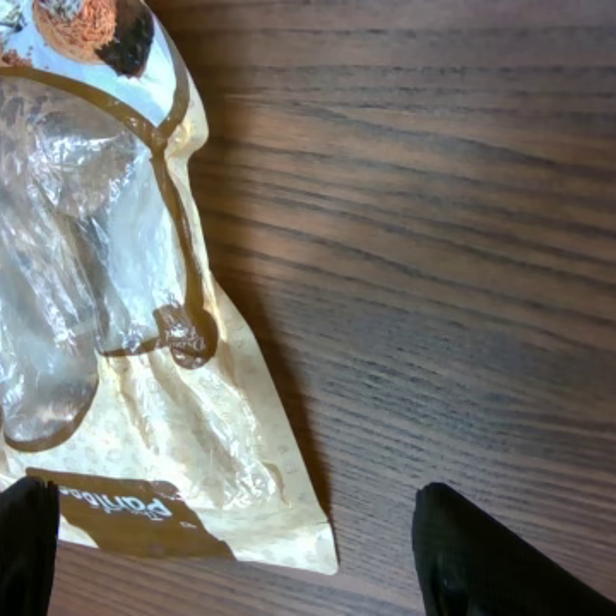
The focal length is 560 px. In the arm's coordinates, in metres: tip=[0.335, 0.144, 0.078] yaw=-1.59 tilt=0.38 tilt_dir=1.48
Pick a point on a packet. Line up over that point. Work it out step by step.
Packet: pixel (17, 103)
Going straight down, the gripper lands at: (351, 320)
Gap right in the image ≈ -0.086 m
Gap up in the image ≈ 0.060 m
Image right, in the arm's axes = (cos(yaw), sin(yaw)) = (cos(-1.59), sin(-1.59)) = (-0.019, -1.000)
Image up, in the arm's axes = (-sin(yaw), cos(yaw)) = (1.000, -0.019)
Move = gap right * image right + gap up * image up = -0.086 * (-0.019, -1.000) + 0.060 * (1.000, -0.019) = (0.062, 0.085) m
New position = tip + move = (0.335, 0.144) + (0.062, 0.085) = (0.397, 0.229) m
Length of the move = sqrt(0.062^2 + 0.085^2) = 0.105 m
Lined up to begin with (within 0.02 m)? 0.105 >= 0.02, so no
